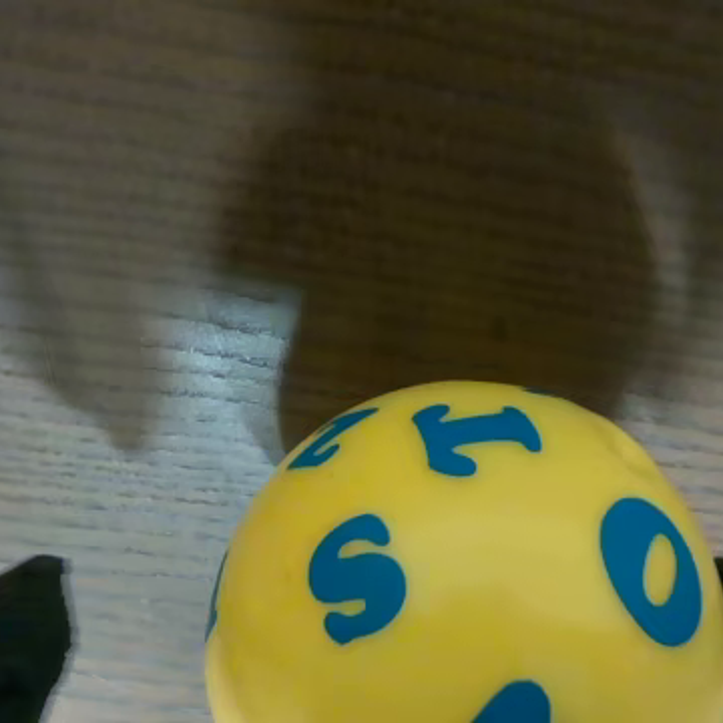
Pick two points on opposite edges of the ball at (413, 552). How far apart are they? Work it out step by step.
Physical span ≈ 5.5 cm
Endpoints: (229, 552), (709, 552)
Apparent span = 709 - 229 = 480 px
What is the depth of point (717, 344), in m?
0.103
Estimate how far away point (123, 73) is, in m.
0.082
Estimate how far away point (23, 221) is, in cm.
9.2
